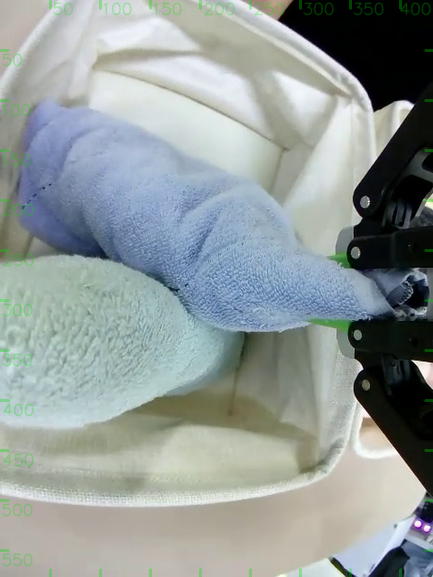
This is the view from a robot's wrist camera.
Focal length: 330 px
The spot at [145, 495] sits 12 cm from the camera.
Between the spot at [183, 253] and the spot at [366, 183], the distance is 7 cm.
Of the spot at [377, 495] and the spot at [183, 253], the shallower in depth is the spot at [183, 253].
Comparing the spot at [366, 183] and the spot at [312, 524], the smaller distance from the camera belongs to the spot at [366, 183].
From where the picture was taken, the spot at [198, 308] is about 13 cm away.
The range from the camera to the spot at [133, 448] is 14 cm.
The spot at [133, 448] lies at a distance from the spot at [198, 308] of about 8 cm.
